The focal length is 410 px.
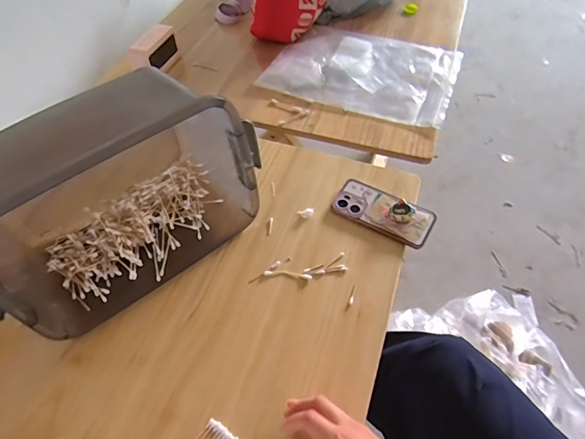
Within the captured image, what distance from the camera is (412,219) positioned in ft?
2.202

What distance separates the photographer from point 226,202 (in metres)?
0.701

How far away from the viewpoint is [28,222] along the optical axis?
26.38 inches

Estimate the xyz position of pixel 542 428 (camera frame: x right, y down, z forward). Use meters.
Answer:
(0.282, 0.235, 0.470)

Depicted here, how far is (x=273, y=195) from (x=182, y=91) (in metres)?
0.243

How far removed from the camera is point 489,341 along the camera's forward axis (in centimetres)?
99.6

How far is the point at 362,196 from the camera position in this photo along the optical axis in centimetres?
70.9

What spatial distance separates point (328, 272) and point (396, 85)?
504 mm

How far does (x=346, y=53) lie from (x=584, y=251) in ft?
3.205

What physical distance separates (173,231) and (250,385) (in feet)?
0.913

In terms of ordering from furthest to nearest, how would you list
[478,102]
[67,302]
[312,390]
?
[478,102], [67,302], [312,390]

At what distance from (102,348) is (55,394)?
8.0 cm

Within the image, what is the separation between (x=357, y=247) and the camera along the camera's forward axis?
2.153 ft

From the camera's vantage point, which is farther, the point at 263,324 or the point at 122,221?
the point at 122,221

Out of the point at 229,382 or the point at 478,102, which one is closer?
the point at 229,382

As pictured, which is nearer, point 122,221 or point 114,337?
point 114,337

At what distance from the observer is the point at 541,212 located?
1.419 m

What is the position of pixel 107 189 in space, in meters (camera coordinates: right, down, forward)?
(-0.342, -0.056, 0.736)

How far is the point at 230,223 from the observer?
0.678 meters

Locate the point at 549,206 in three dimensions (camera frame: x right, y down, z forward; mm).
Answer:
(881, -46, 1434)

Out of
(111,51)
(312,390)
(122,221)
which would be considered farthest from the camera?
(111,51)

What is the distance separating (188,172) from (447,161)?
1.091m

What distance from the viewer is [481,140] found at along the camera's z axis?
5.241 ft
